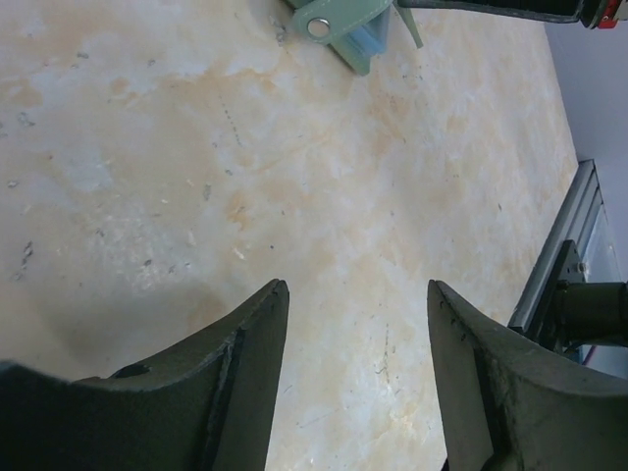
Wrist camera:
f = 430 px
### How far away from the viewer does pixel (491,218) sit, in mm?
approximately 342 mm

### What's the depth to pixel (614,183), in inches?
approximately 23.7 in

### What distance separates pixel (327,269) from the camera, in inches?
approximately 8.2 in

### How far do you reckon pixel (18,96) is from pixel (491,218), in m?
approximately 0.316 m

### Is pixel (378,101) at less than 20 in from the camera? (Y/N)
Y

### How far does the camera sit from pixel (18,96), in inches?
approximately 5.1 in

